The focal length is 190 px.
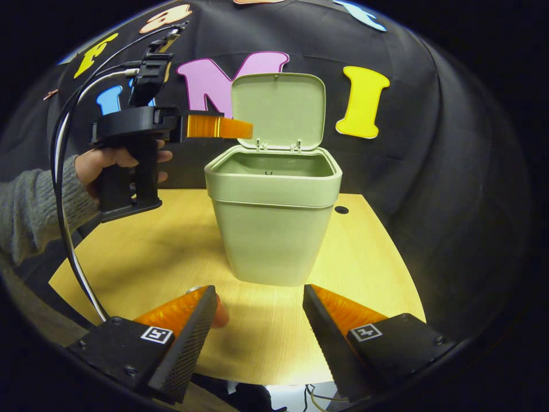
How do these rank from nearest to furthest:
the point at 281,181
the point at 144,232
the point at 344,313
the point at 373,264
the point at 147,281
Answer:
the point at 344,313, the point at 281,181, the point at 147,281, the point at 373,264, the point at 144,232

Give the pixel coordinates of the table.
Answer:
(148, 263)

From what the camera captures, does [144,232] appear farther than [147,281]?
Yes

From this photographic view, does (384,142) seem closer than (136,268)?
No

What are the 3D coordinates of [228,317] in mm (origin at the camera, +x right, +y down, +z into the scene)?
(-79, 230, 270)

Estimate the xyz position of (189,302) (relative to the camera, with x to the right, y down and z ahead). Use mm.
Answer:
(-59, 78, 103)

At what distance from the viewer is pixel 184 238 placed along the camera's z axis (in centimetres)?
49.1

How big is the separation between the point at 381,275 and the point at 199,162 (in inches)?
28.84

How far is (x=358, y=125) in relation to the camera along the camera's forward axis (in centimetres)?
50.0

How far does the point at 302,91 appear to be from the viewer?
291 millimetres

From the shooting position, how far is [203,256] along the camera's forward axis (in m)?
0.431

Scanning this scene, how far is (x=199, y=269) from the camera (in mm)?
390

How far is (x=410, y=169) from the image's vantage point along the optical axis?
0.583 m

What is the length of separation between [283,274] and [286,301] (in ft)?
0.226

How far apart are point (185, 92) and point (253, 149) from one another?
0.360m

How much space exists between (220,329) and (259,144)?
436mm

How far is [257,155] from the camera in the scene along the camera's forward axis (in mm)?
394

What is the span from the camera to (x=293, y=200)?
0.231m
